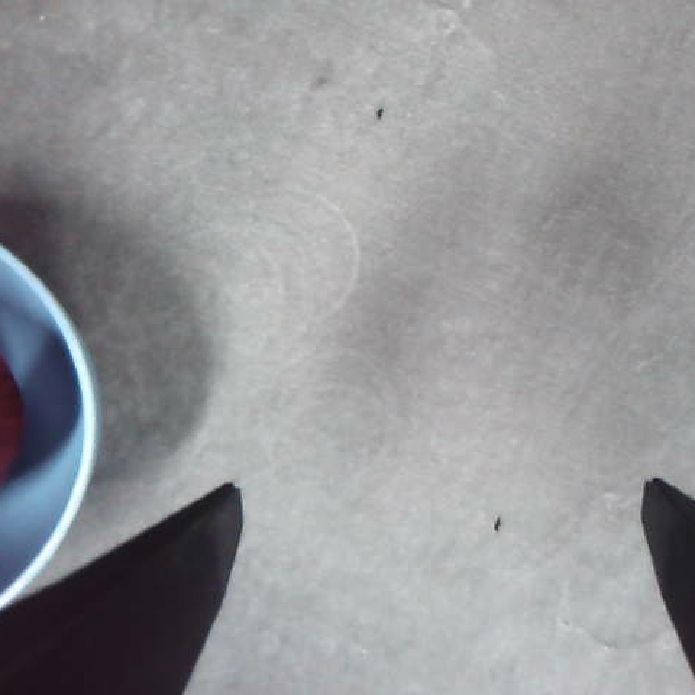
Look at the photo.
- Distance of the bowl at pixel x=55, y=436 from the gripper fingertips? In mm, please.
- Around 159 mm, I'd say.
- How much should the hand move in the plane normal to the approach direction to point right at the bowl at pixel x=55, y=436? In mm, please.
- Move the gripper 128 mm left and 34 mm down.
